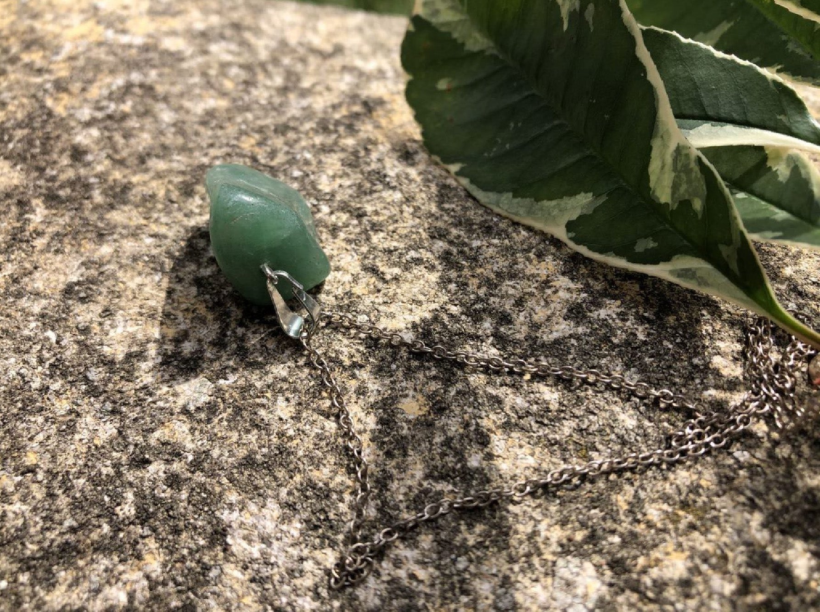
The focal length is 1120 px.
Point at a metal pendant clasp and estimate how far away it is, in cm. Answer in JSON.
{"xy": [283, 309], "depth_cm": 14.7}
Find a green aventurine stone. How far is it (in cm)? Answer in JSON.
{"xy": [261, 231], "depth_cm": 14.4}
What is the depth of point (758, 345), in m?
0.142
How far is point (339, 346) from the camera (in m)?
0.148
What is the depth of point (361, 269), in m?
0.156
